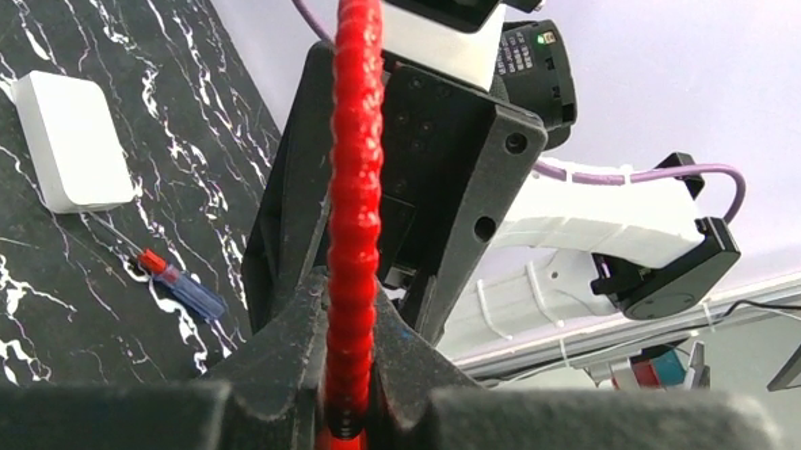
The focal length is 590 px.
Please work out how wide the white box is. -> Around 6.9 centimeters across.
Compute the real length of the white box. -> About 10.7 centimeters, I think.
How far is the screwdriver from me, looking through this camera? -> Maybe 51.8 centimeters.
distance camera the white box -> Roughly 43.5 centimeters.
